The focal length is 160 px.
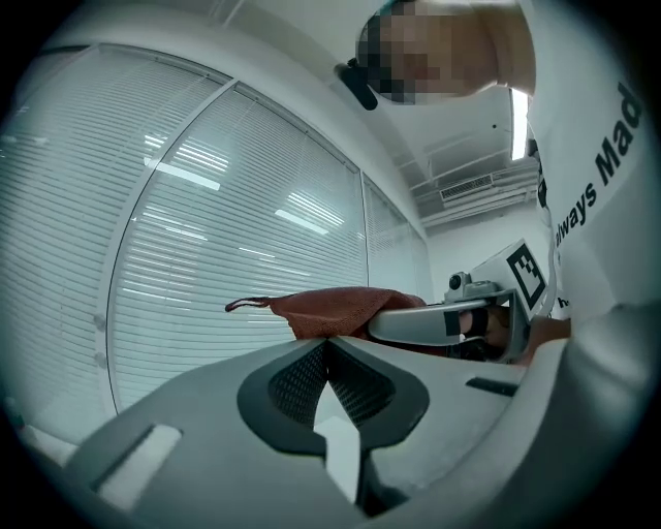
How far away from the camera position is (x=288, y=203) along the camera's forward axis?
64.4 cm

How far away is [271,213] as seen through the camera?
577 mm

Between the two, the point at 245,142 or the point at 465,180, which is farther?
the point at 465,180

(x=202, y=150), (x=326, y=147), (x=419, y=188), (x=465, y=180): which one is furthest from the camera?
(x=419, y=188)

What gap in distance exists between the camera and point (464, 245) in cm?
214.2

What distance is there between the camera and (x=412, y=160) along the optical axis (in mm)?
1904

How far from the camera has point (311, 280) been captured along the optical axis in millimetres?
655

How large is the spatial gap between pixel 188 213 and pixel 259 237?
0.814 feet

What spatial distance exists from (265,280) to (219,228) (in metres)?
0.232

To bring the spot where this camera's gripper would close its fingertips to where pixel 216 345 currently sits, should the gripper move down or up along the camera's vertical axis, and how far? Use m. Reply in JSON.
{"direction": "down", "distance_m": 0.192}

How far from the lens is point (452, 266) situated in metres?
2.201

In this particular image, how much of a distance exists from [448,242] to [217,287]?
3.114 metres

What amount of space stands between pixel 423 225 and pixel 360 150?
1837 millimetres

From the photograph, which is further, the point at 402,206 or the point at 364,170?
the point at 402,206

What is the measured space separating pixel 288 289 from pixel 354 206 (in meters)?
0.711

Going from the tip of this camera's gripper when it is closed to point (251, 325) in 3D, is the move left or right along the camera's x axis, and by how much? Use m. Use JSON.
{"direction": "left", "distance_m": 0.264}

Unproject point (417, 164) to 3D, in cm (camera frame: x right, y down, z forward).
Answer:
(133.1, -148.8, 195.9)

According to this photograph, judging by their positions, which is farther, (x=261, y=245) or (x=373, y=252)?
(x=373, y=252)

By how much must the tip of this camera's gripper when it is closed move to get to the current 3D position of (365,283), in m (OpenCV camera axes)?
(0.201, 0.071, 0.800)

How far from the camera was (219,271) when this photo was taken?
419 mm

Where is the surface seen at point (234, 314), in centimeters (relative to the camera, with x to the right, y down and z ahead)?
(-29.6, 16.2, 42.9)

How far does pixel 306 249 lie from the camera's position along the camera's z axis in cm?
66.6

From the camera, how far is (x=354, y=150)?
1157mm

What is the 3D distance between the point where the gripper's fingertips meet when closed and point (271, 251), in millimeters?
506

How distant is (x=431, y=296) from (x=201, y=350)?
8.739ft

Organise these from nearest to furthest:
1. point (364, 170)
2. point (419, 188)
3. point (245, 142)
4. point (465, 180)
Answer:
1. point (245, 142)
2. point (364, 170)
3. point (465, 180)
4. point (419, 188)

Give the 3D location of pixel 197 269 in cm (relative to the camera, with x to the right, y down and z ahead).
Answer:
(-38.4, 1.9, 37.4)
